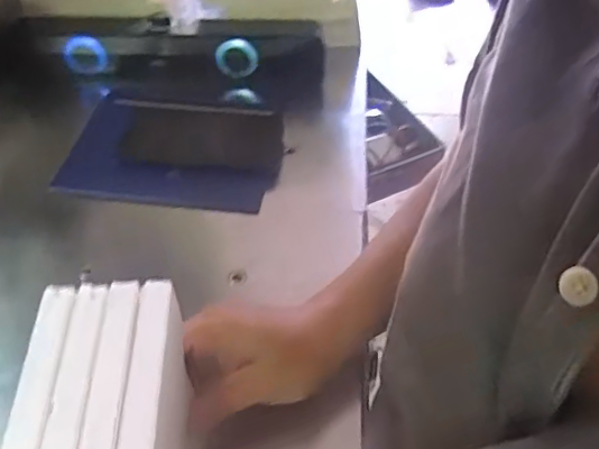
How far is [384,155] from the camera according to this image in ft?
2.80

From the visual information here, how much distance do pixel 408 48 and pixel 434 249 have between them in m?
1.87

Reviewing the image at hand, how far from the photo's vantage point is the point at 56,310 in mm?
334

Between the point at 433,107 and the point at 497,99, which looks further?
the point at 433,107

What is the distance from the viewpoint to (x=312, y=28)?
0.74m

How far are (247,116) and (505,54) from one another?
0.45 meters

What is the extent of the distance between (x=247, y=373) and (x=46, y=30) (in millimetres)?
522

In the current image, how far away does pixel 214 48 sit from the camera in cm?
70.7

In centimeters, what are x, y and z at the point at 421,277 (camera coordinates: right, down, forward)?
(5.5, 2.4, 28.6)

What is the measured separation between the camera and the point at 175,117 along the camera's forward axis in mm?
696

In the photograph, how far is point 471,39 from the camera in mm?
1999

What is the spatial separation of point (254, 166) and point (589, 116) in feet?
1.49

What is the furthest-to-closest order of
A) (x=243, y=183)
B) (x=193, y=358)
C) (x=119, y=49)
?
1. (x=119, y=49)
2. (x=243, y=183)
3. (x=193, y=358)

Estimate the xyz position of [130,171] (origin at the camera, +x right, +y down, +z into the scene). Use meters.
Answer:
(-0.166, -0.052, 0.623)

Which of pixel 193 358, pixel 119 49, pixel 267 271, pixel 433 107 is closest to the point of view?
pixel 193 358

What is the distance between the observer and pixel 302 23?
0.74m

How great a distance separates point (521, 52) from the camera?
0.829 feet

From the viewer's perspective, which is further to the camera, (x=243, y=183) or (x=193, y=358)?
(x=243, y=183)

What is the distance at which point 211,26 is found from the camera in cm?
73.4

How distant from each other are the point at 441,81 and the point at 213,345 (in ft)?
5.44

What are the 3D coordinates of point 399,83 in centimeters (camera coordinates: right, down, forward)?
(31.0, -43.5, 195.7)

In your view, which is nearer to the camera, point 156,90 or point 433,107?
point 156,90

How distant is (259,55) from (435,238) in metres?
0.49
